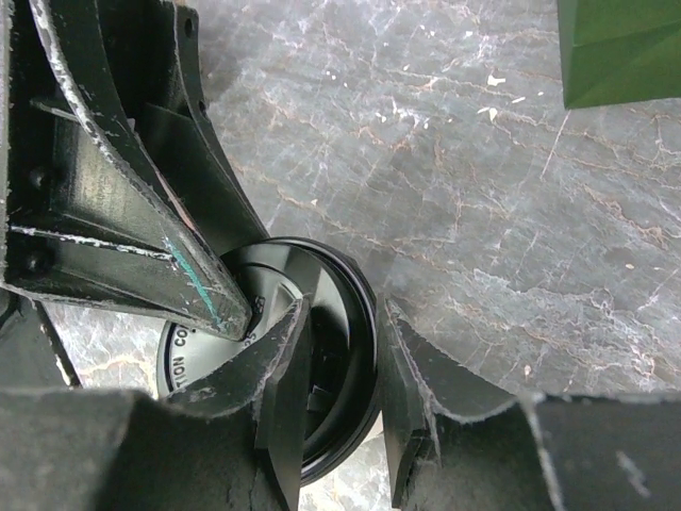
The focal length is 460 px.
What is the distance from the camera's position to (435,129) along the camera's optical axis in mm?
300

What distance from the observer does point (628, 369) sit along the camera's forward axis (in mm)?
217

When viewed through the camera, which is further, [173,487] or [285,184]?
[285,184]

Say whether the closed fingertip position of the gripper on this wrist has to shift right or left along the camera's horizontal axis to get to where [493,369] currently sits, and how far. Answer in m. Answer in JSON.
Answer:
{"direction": "right", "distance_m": 0.079}

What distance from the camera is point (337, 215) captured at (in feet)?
0.999

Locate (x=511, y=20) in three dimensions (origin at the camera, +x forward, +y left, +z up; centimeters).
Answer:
(30.8, -11.6, 15.9)

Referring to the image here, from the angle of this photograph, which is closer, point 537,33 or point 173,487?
point 173,487

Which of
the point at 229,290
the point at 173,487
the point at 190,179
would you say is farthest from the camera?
the point at 190,179

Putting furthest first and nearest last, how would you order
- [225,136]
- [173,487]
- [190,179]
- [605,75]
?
[225,136]
[605,75]
[190,179]
[173,487]

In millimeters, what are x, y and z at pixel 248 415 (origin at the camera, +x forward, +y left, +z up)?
(62, 12, -22)

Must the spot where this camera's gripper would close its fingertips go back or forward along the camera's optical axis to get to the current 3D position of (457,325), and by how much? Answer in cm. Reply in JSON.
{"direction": "forward", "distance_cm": 10.3}

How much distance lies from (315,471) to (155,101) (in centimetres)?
15.3

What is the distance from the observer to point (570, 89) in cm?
25.6

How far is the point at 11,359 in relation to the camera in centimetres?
36.6

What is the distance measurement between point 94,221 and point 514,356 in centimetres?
20.2

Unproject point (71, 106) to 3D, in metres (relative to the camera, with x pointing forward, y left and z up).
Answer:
(0.130, 0.075, 0.042)

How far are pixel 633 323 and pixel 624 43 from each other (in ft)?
0.452

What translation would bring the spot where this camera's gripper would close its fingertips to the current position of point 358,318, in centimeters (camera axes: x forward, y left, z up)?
(0.2, -0.5, -0.4)

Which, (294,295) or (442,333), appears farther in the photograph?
(442,333)

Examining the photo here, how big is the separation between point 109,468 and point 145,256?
5.37 inches

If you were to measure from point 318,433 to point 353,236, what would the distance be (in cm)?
16.6

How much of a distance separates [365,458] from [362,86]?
24.8cm

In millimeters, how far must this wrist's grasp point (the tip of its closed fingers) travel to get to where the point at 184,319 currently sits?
58

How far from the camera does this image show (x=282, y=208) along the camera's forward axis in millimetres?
323

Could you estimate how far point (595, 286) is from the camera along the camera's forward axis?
0.767 feet

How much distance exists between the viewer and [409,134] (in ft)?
1.005

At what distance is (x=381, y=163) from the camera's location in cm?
30.6
